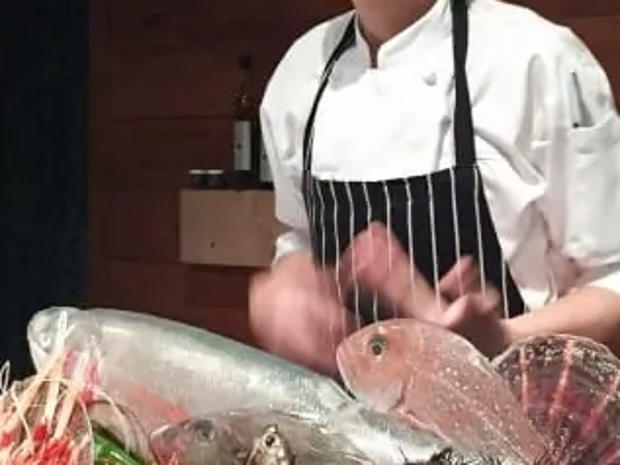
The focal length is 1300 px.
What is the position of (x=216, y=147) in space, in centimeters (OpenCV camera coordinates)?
(-18, -17, 256)

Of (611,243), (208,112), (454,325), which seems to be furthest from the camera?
(208,112)

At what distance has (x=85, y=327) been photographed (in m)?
0.78

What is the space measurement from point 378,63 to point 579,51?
0.18m

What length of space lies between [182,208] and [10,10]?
2.34 ft

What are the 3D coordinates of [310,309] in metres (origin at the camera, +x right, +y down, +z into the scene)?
(0.00, 0.06, 1.01)

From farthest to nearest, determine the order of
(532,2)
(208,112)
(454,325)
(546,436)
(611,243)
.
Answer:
(208,112) > (532,2) > (611,243) > (454,325) > (546,436)

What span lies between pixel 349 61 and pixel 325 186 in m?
0.12

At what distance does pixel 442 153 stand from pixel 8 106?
78.4 inches

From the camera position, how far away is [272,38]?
246 centimetres

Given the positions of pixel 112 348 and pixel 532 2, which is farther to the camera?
pixel 532 2

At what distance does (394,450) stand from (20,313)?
2407mm

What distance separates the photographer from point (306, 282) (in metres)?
1.08

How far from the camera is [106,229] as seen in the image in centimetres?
274

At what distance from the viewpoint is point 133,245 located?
2692 mm

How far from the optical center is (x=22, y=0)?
9.56ft

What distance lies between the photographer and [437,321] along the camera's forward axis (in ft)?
2.90

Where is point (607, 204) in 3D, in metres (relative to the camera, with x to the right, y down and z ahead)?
(0.25, -0.02, 1.08)

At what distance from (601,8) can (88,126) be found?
3.90ft

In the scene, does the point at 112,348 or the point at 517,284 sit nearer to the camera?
the point at 112,348

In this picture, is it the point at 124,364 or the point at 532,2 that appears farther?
the point at 532,2

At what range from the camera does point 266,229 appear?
7.83ft

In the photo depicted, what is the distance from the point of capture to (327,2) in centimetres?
238
